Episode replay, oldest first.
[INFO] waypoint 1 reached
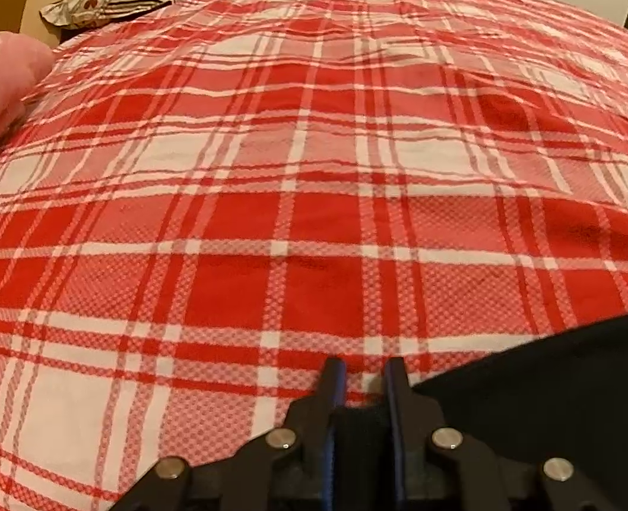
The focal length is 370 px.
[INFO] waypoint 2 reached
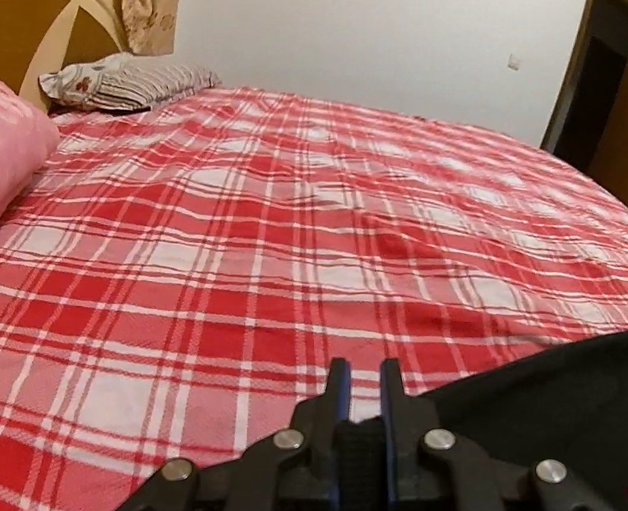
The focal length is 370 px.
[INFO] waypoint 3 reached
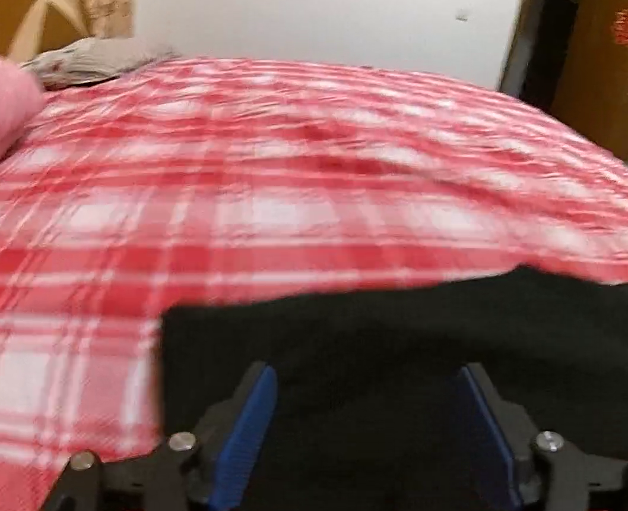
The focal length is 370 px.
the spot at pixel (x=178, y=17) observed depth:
157.6 cm
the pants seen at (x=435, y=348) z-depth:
16.9 cm
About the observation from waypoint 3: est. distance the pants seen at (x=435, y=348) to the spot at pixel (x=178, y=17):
211.2 cm
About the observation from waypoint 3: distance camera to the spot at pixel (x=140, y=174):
32.5 cm
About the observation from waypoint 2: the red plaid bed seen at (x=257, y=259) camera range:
32.9 cm
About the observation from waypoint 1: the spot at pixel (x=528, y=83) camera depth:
25.6 cm
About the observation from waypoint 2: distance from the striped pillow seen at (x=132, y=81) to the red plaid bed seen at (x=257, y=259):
71.8 cm
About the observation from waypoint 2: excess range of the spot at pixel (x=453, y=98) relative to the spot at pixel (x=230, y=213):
159.5 cm
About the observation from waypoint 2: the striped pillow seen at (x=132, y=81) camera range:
74.0 cm
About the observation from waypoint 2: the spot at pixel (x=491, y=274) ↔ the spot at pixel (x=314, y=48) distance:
187.9 cm
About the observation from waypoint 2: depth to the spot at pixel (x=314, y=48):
181.4 cm
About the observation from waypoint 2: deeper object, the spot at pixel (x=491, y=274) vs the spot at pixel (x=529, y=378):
The spot at pixel (x=491, y=274)
